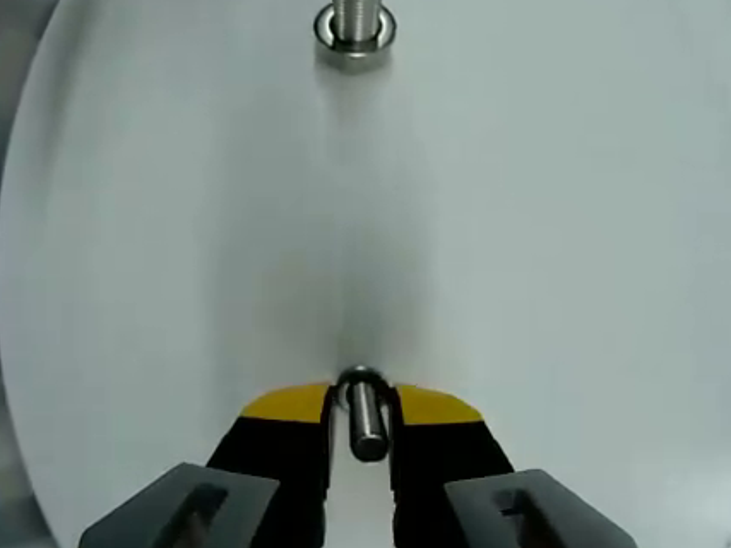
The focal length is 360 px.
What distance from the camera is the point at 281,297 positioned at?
0.464 feet

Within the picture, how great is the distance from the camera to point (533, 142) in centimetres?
14.8

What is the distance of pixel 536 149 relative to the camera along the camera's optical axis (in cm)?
14.8

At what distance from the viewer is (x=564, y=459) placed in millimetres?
144

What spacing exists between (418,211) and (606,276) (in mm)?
99

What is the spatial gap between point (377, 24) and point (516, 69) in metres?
0.08

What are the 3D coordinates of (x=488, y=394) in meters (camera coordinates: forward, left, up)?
(0.143, -0.052, -0.052)

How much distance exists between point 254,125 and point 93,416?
165 mm

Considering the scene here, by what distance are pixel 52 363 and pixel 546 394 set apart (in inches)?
9.64

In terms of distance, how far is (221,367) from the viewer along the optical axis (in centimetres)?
13.9

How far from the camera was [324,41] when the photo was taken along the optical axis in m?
0.13

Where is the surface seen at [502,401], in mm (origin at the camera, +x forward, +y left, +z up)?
(143, -59, -56)

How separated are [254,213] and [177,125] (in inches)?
2.35

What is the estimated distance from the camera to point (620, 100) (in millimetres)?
153

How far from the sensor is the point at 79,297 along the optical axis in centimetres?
13.7

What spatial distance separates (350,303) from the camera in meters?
0.14

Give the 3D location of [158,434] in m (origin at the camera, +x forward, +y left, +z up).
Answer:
(0.136, 0.093, -0.077)

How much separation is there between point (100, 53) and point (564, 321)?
11.29 inches
